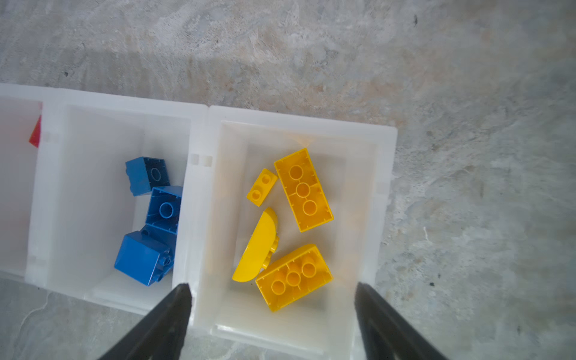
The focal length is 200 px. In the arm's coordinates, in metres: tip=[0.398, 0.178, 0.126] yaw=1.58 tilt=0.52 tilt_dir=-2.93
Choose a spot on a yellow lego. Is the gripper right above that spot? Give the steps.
Yellow lego: at (295, 168)
Going straight down, the gripper lands at: (291, 238)
Offset right in the picture ≈ 0.005 m
Offset up in the picture ≈ 0.065 m
Picture right, in the arm's axes = (cos(yaw), sin(yaw)) = (cos(1.58), sin(1.58)) = (-0.009, 1.000)
Picture up, in the arm's axes = (-sin(yaw), cos(yaw)) = (-1.000, -0.009)
Move = offset right × picture right + offset up × picture up = 0.005 × (-0.009, 1.000) + 0.065 × (-1.000, -0.009) = (-0.065, 0.004) m
Target = tip + move = (0.398, 0.178) + (-0.065, 0.004) = (0.333, 0.182) m
Length of the move = √((-0.065)² + 0.004²) = 0.065 m
Lined up (within 0.02 m)? 0.065 ≥ 0.02, so no
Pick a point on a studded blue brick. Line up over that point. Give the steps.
Studded blue brick: at (146, 173)
Going straight down, the gripper lands at: (291, 238)
Offset right in the picture ≈ -0.135 m
Offset up in the picture ≈ 0.060 m
Picture right, in the arm's axes = (cos(yaw), sin(yaw)) = (cos(1.58), sin(1.58)) = (-0.009, 1.000)
Picture up, in the arm's axes = (-sin(yaw), cos(yaw)) = (-1.000, -0.009)
Move = offset right × picture right + offset up × picture up = -0.135 × (-0.009, 1.000) + 0.060 × (-1.000, -0.009) = (-0.059, -0.136) m
Target = tip + move = (0.398, 0.178) + (-0.059, -0.136) = (0.339, 0.042) m
Length of the move = √((-0.059)² + (-0.136)²) = 0.148 m
Lined up already (within 0.02 m)? 0.148 ≥ 0.02, so no
